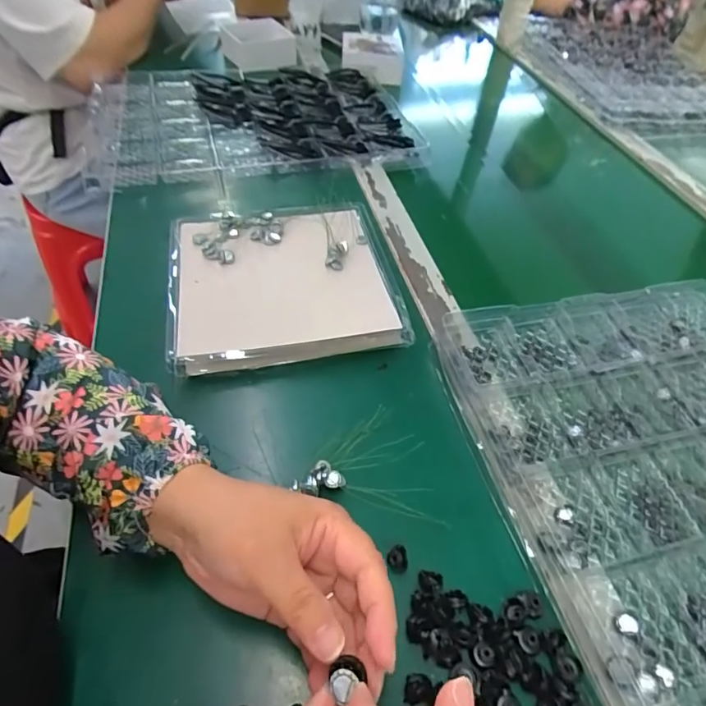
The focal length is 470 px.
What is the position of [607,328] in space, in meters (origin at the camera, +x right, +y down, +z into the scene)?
(0.246, -0.023, 0.452)

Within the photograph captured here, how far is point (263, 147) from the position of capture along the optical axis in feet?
2.095

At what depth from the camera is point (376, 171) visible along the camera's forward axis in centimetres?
62.2

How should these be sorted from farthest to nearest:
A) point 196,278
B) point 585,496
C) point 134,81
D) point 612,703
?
point 134,81
point 196,278
point 585,496
point 612,703

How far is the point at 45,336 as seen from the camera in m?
0.321

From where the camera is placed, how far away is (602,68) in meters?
0.956

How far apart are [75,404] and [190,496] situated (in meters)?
0.106

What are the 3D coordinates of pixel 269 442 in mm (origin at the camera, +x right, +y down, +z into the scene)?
(-65, 70, 362)

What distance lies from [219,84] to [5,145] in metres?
0.501

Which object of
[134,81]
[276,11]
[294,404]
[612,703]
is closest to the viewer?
[612,703]

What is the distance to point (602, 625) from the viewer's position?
0.284 metres

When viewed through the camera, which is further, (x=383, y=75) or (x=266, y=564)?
(x=383, y=75)

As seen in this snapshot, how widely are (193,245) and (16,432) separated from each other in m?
0.250

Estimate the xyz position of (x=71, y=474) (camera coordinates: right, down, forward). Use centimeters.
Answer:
(-16.8, 7.2, 27.9)

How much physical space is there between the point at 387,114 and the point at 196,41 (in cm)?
50.5

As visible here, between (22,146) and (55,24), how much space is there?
287 mm

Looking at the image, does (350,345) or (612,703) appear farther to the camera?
(350,345)

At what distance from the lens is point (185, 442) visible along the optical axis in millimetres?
278

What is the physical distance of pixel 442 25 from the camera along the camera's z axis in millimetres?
1196

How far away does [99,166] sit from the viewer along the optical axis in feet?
1.924

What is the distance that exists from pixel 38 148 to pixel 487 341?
39.12 inches

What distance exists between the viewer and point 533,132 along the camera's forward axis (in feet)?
5.580

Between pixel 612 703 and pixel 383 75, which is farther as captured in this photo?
pixel 383 75
